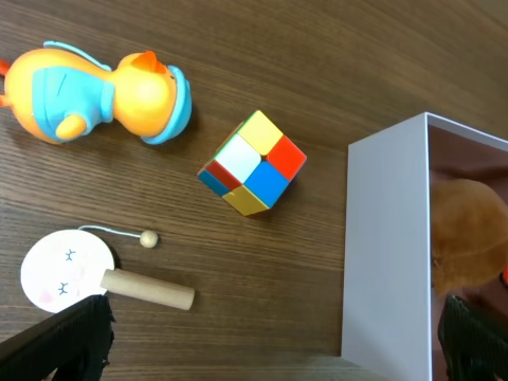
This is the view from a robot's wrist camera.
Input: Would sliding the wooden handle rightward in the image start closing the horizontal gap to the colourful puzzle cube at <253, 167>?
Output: Yes
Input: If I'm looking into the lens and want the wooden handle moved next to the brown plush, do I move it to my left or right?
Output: Left
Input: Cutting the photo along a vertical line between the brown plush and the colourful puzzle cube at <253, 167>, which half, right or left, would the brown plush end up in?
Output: Right
